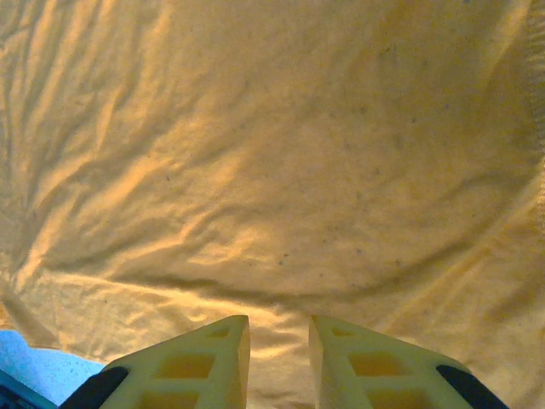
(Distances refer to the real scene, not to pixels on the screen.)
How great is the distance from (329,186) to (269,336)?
0.108 metres

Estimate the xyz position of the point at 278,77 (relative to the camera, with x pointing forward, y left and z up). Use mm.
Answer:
(176, -3, 69)

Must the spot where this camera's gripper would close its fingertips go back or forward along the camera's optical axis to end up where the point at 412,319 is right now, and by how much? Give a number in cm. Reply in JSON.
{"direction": "forward", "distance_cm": 7.1}

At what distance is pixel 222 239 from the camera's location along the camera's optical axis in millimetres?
220

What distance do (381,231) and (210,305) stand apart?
0.445 ft

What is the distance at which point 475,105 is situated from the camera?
13.4 centimetres

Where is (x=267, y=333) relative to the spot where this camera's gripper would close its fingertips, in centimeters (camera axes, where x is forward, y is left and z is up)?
(12.4, 0.5, -4.7)

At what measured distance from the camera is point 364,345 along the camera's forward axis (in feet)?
0.236

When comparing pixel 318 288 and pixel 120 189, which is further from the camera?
pixel 120 189

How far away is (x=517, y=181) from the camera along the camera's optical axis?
132mm

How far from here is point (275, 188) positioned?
191 millimetres

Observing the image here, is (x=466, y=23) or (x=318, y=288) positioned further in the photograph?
(x=318, y=288)

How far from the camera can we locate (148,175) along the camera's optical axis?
244 millimetres

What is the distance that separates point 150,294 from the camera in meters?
0.273

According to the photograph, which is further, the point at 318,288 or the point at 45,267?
the point at 45,267

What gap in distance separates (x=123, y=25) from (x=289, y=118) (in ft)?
0.476

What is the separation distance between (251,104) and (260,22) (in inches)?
1.65

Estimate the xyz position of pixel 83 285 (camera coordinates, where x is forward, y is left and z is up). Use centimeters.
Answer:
(32.7, 18.9, -7.6)

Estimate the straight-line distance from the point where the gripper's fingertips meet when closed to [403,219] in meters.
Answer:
0.093

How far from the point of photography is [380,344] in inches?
2.83

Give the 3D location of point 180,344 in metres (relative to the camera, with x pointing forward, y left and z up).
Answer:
(0.073, 0.020, -0.030)

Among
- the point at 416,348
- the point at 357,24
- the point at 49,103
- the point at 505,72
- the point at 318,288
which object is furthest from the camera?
the point at 49,103

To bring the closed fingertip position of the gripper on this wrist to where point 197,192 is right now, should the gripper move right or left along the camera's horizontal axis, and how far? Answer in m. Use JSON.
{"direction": "left", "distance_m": 0.053}

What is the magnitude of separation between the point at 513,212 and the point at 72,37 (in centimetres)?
31.2

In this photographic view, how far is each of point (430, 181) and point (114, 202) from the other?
235 mm

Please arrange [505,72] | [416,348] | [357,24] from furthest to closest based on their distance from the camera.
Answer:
1. [357,24]
2. [505,72]
3. [416,348]

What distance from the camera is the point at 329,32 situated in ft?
0.520
